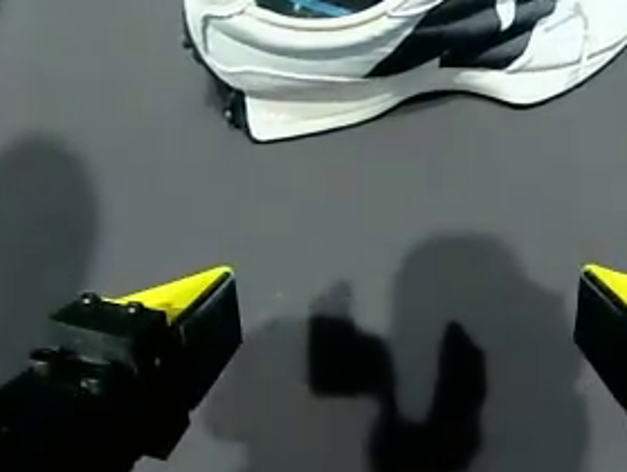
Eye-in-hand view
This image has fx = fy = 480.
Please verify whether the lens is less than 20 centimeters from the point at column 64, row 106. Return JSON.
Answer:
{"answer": false}
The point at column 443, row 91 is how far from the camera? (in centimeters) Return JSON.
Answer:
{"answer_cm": 25.9}
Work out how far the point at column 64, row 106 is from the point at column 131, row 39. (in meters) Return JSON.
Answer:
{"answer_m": 0.068}
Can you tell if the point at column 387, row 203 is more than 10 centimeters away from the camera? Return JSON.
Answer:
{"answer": true}
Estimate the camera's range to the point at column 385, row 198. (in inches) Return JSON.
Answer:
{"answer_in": 10.0}
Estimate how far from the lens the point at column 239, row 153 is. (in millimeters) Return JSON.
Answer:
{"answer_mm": 269}
